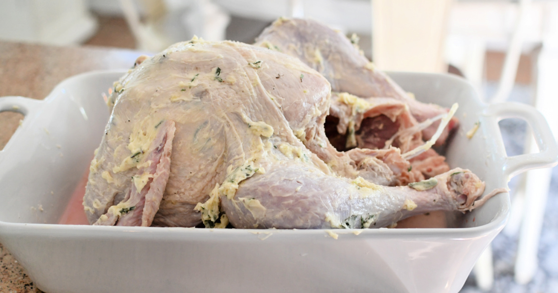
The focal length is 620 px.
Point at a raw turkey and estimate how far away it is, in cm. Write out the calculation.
Position in the image: (248, 149)
Edge pixels: (108, 127), (488, 197)
Span in the image = √((488 − 108)² + (197 − 127)²) = 386 px
Actual span ≈ 36.0 cm
Depth = focal length × actual span ÷ span in the image = 620 × 36.0 ÷ 386 = 57.8 cm
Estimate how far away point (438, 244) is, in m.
0.502
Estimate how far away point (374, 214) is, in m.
0.571
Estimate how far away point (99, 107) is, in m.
0.773
